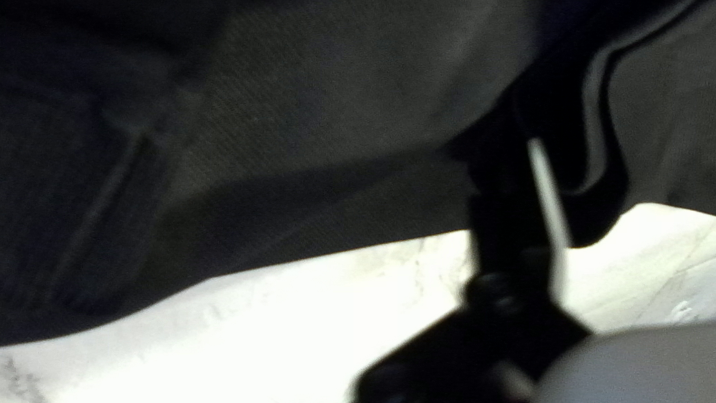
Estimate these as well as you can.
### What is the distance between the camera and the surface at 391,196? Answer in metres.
Around 0.163 metres

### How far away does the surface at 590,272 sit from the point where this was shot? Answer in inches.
Around 11.5 inches

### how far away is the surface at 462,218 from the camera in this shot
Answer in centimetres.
Around 18.4 centimetres

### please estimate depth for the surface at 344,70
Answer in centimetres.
Around 11.7 centimetres

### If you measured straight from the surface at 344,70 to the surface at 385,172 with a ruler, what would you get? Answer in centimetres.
Around 3.4 centimetres

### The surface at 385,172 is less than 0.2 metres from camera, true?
Yes

